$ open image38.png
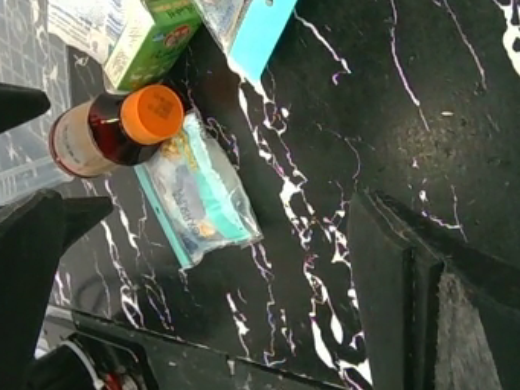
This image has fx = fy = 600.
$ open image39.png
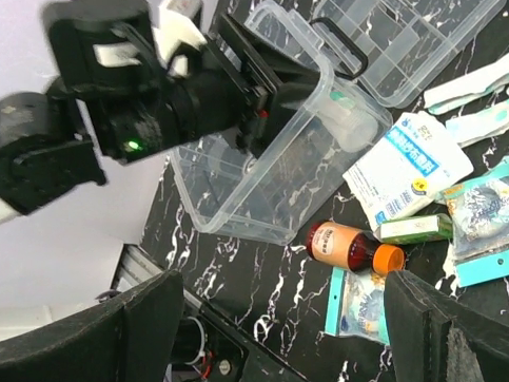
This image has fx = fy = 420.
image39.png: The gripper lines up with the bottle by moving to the right.
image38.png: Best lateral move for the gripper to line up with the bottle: left.
